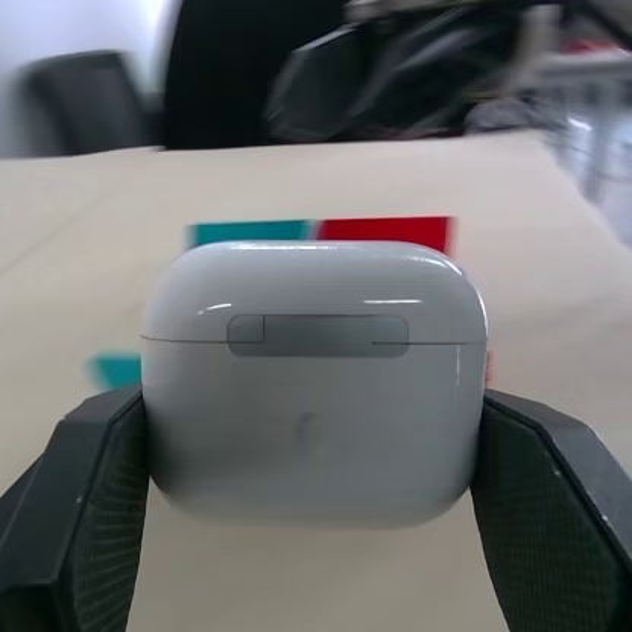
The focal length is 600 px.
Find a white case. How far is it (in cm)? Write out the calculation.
Pixel: (313, 371)
Edge pixels: (143, 383), (483, 383)
Size in pixels = 483 − 143 = 340 px
Physical size ≈ 5.1 cm
Distance from the camera = focal length × physical size / size in pixels = 600 × 5.1 / 340 = 9.0 cm
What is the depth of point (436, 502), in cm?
8.9
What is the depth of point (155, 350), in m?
0.089
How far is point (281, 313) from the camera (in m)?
0.086
